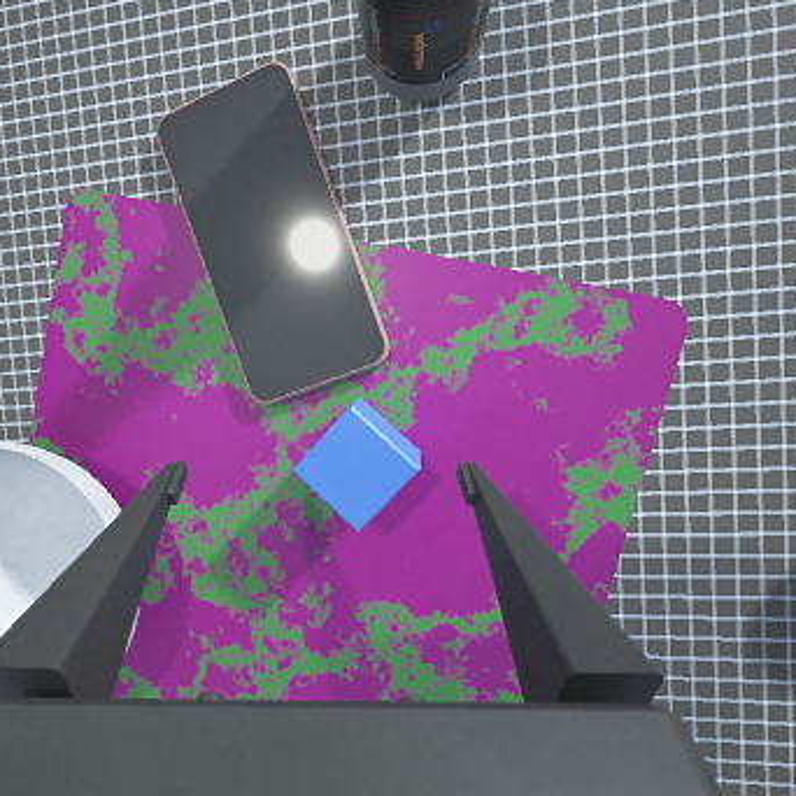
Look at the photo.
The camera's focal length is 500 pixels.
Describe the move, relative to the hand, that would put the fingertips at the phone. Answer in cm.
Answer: 2.7 centimeters left, then 4.1 centimeters up, then 12.3 centimeters forward
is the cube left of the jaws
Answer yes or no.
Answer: No
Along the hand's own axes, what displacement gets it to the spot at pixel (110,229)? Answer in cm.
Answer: 11.5 centimeters left, then 3.8 centimeters up, then 14.7 centimeters forward
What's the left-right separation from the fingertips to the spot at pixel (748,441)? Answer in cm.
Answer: 18.7 centimeters right
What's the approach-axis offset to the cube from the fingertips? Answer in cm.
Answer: 4.2 centimeters
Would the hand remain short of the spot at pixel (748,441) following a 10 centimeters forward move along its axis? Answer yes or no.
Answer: No
